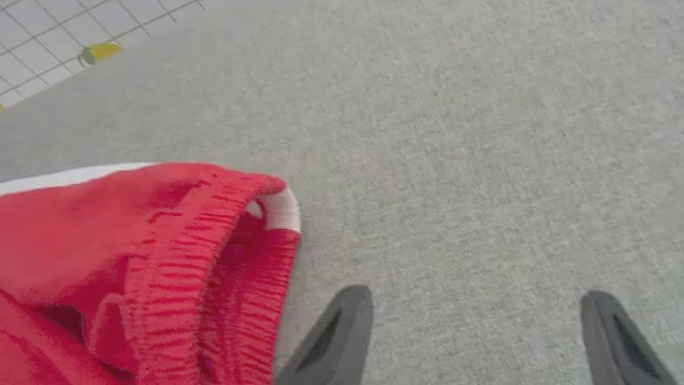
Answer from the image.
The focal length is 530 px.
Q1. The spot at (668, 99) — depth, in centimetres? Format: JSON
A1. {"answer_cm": 16.7}

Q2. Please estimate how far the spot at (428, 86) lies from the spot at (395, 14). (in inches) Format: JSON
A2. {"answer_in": 2.3}

